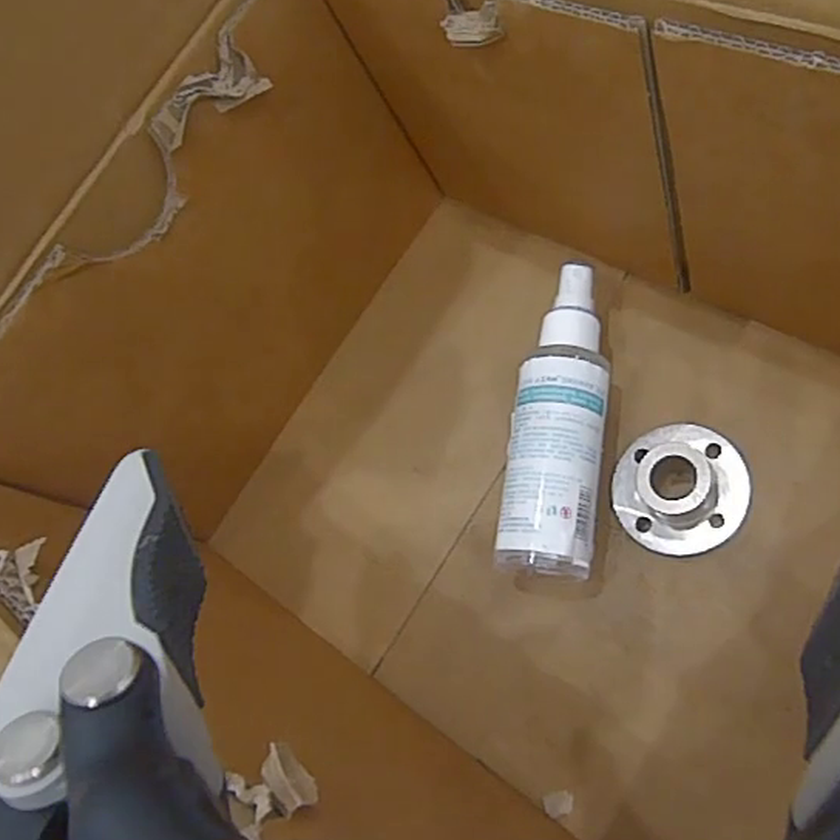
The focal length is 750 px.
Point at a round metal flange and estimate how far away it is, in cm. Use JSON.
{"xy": [681, 484], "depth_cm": 31.3}
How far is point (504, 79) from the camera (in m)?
0.263
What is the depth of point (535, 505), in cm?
29.1
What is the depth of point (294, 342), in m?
0.353
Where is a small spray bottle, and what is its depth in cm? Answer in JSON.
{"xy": [555, 453], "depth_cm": 29.7}
